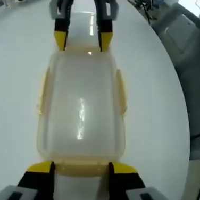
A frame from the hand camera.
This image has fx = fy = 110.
Input: Measured from the camera, is the yellow end latch near (80, 166) farther than point (36, 117)? Answer yes or no.
Output: no
Input: distance from camera to point (31, 107)?
Output: about 14.0 cm
Input: how far the yellow end latch near (80, 166) from point (36, 117)
Output: about 8.9 cm
Input: Where along the depth axis is point (63, 81), counting from the camera?
Output: about 16.2 cm
Input: Check whether point (81, 49) lies at a greater depth than point (1, 139). Answer yes or no.
Output: yes
Input: Looking at this photo, what's the depth of point (41, 139)?
Output: about 12.4 cm
